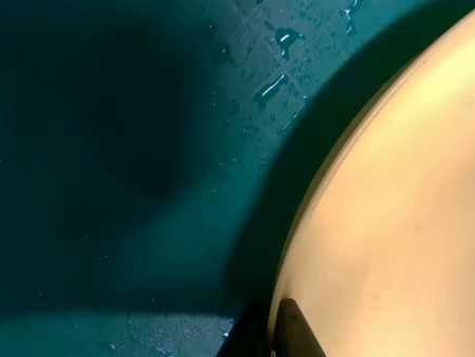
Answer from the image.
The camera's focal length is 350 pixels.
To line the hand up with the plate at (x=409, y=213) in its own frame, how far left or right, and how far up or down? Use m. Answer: right 0.041, up 0.023
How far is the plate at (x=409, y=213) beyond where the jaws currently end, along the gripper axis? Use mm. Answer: 17
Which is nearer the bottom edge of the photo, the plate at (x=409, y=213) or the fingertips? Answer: the fingertips
